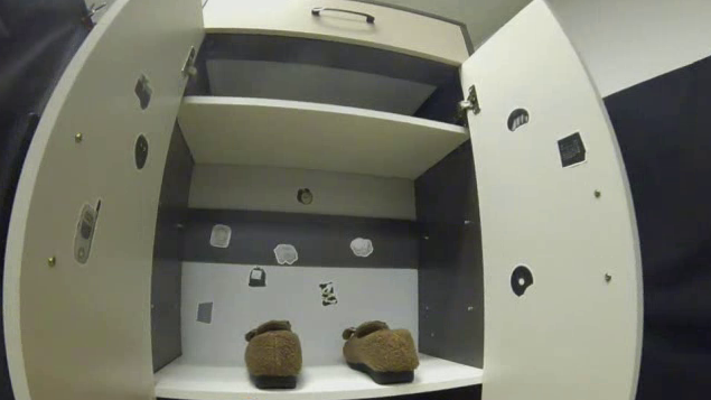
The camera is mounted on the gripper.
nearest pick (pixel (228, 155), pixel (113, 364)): pixel (113, 364)
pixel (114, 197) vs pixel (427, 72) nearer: pixel (114, 197)
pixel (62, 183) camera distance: 0.182 metres
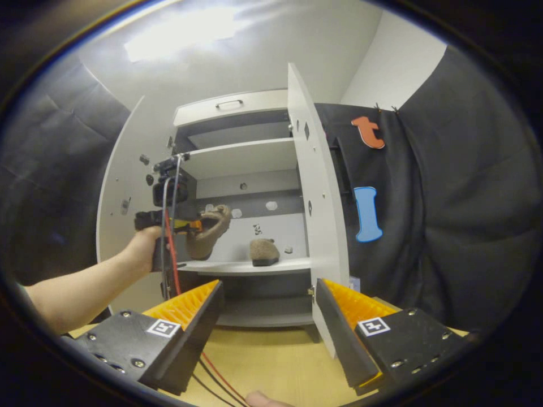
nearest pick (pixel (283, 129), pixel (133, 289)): pixel (133, 289)
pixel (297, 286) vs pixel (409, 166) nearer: pixel (297, 286)
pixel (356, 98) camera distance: 1.441 metres
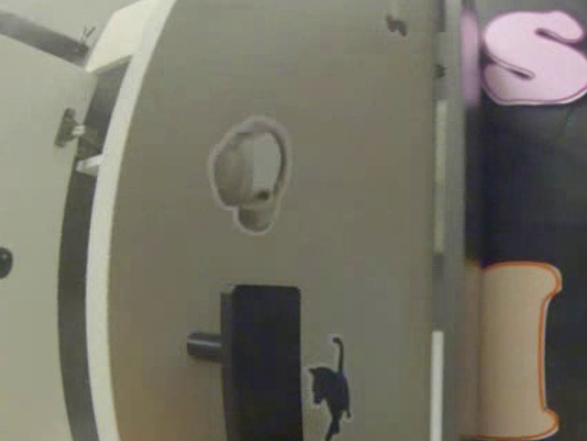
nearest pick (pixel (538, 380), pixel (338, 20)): pixel (338, 20)
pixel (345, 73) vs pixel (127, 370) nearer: pixel (127, 370)
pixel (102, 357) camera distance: 0.108 metres
